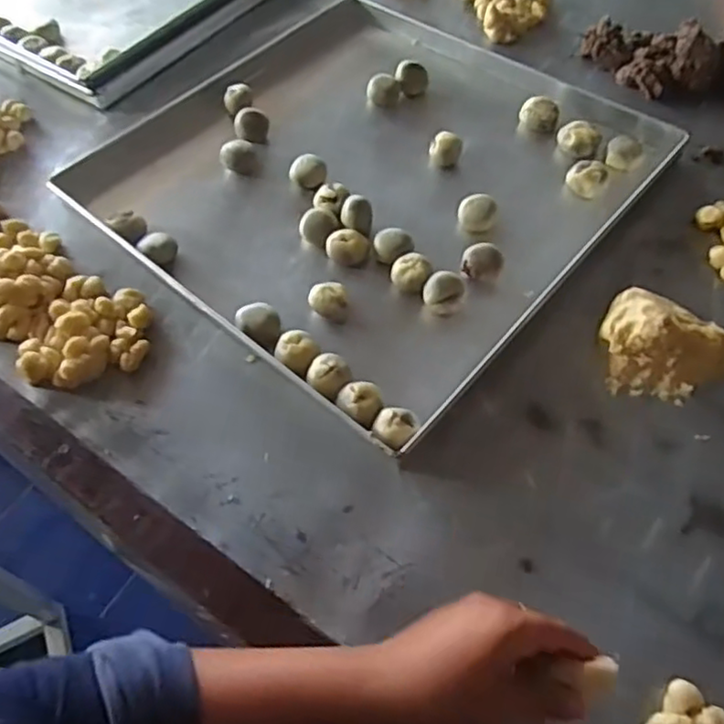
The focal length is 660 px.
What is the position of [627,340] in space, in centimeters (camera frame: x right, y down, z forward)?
(23.2, -2.0, 58.3)

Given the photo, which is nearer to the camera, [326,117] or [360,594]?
[360,594]

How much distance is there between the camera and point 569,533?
0.517 m

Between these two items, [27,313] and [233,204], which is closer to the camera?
[27,313]

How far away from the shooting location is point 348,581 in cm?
49.7

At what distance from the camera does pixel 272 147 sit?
29.91 inches

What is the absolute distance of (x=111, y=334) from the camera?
0.610 meters

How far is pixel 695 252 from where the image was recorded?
665 millimetres

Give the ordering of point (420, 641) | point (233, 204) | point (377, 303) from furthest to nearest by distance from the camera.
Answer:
1. point (233, 204)
2. point (377, 303)
3. point (420, 641)

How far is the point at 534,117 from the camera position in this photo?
776 mm

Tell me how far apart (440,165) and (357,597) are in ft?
1.585

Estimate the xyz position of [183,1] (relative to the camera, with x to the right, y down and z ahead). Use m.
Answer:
(-0.257, -0.518, 0.916)

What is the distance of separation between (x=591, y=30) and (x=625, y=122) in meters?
0.170

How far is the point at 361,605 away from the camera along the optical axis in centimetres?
49.0

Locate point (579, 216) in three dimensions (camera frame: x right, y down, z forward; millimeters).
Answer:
(232, -157, 703)

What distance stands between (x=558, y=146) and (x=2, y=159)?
2.148 ft

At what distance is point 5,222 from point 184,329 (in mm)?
254

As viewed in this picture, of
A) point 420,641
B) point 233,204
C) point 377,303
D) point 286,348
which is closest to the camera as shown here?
point 420,641

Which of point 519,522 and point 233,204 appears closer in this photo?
point 519,522

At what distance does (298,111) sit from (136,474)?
0.479 meters

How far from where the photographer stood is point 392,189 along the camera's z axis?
0.728 metres

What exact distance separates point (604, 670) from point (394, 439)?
0.218 meters

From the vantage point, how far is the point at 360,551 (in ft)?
1.668
